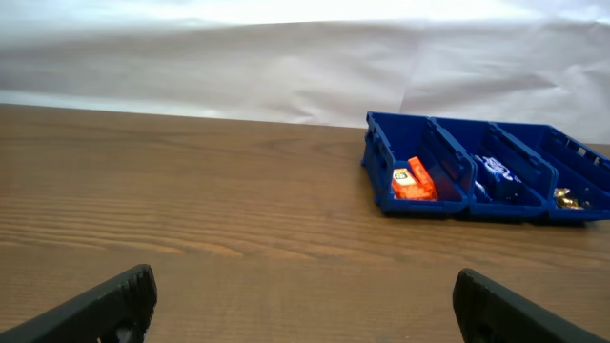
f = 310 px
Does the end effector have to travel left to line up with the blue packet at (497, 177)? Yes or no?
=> no
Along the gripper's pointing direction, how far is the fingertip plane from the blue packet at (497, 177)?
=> Still 12.0 in.
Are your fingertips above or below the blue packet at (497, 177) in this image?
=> The fingertips appear below the blue packet at (497, 177) in the image.
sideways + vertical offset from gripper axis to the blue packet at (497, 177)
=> It's 9.6 in to the right and 4.4 in down.
